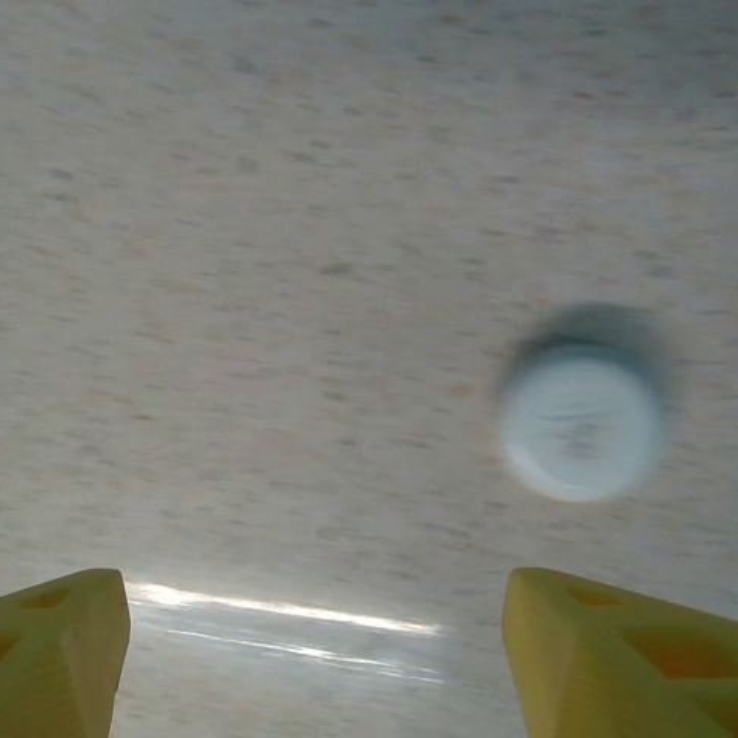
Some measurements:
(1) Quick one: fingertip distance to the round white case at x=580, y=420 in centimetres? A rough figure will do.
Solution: 12
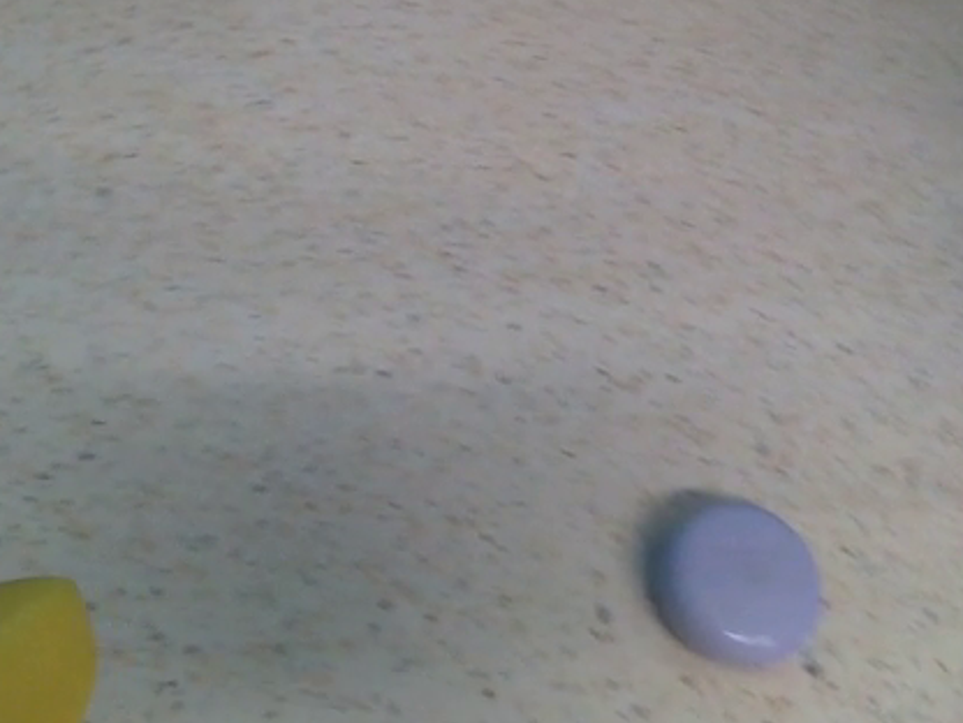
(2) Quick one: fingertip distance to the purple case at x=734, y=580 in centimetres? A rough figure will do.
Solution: 18
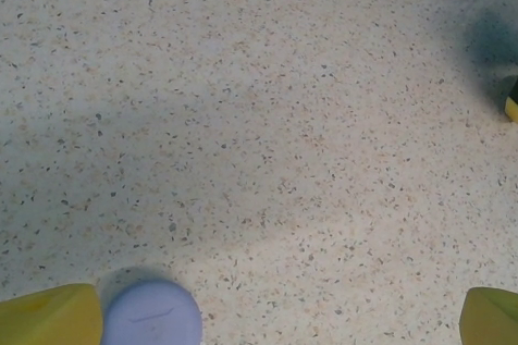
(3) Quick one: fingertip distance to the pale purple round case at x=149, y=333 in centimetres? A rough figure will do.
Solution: 13
